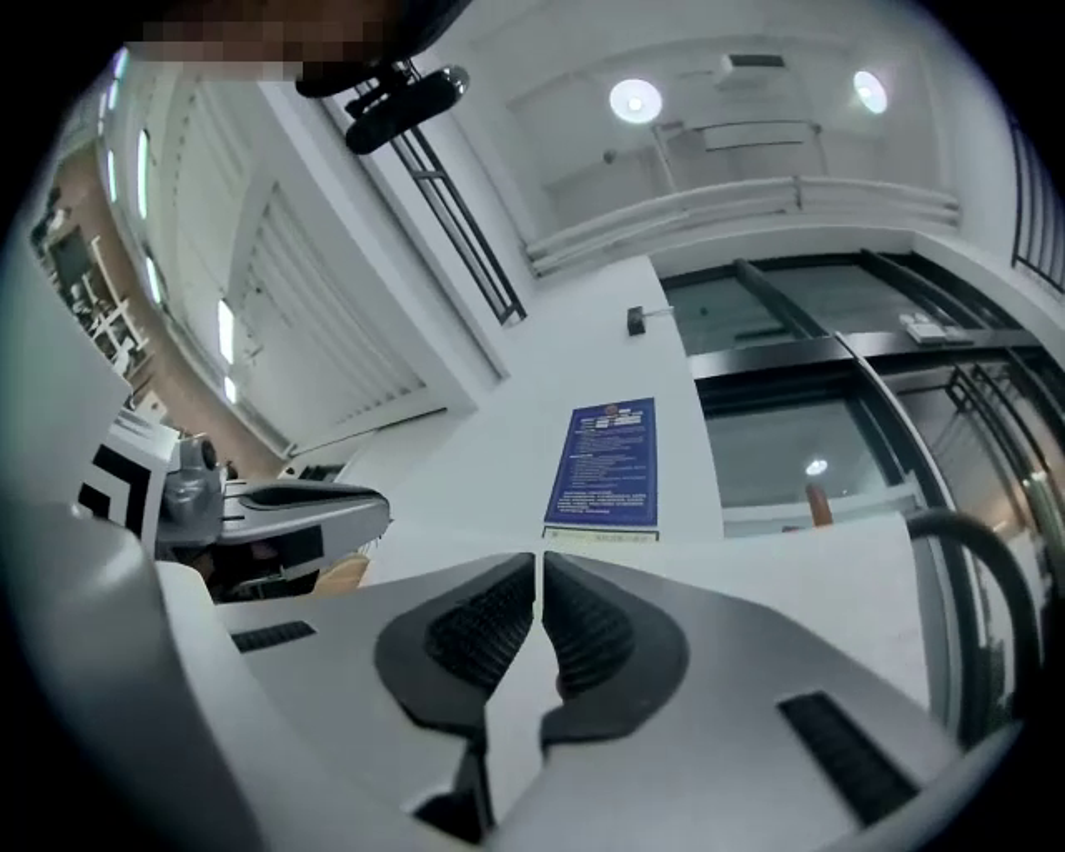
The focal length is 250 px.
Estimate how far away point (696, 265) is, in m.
2.16
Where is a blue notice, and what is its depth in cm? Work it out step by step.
Pixel: (609, 463)
Endpoints: (558, 465), (656, 465)
Apparent size = 656 - 558 = 98 px
True size ≈ 29.4 cm
Depth = focal length × true size / apparent size = 250 × 29.4 / 98 = 75.0 cm
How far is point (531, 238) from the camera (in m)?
2.81
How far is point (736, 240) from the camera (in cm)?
180.6
